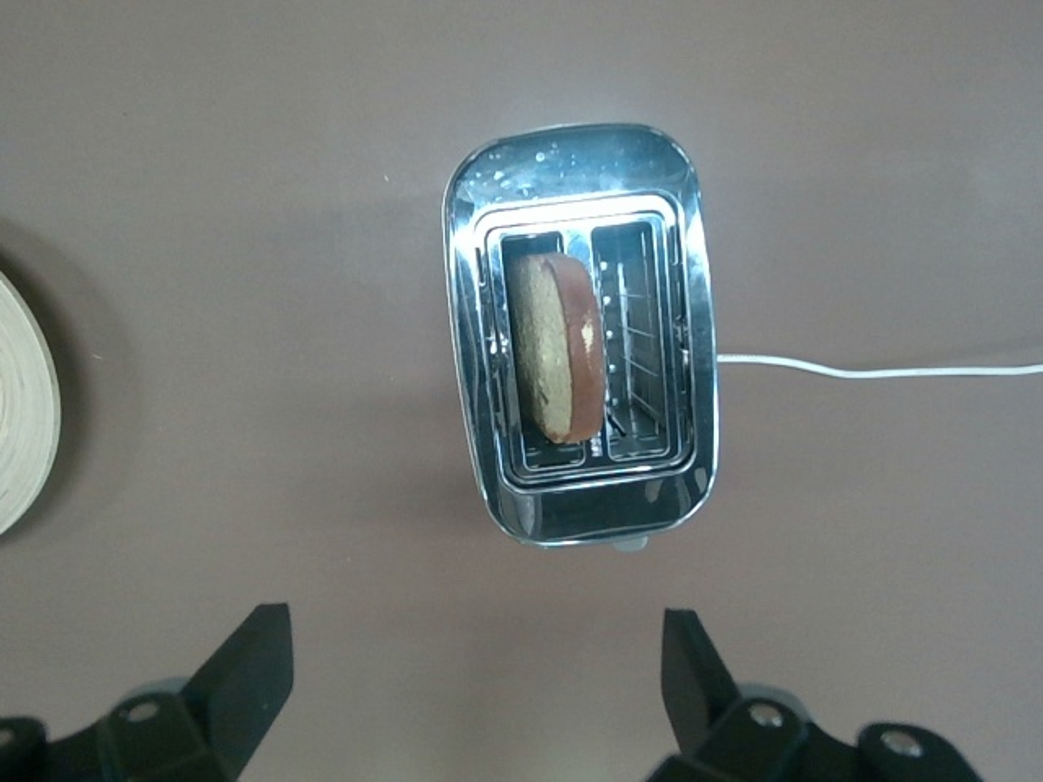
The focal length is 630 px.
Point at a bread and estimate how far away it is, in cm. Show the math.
Pixel: (556, 316)
Edge pixels: (549, 255), (568, 441)
Span in pixels = sqrt((568 - 549)^2 + (441 - 255)^2) = 187 px
Physical span ≈ 10.3 cm
Depth = focal length * physical span / span in pixels = 630 * 10.3 / 187 = 34.7 cm
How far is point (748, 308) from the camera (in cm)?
55.9
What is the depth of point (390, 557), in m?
0.58
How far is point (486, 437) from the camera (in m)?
0.38
